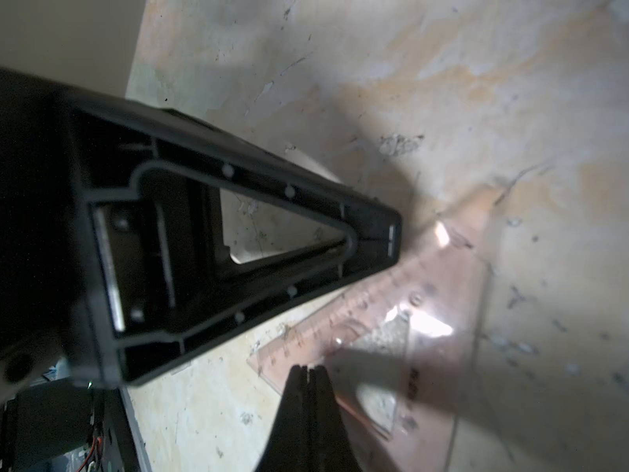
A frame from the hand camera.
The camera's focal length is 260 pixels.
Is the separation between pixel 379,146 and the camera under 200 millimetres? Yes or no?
Yes
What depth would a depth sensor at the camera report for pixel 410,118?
81 millimetres
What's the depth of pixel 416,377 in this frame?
77 millimetres
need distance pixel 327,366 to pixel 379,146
74 millimetres
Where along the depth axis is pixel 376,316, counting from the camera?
86 millimetres
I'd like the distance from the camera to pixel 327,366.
98 millimetres
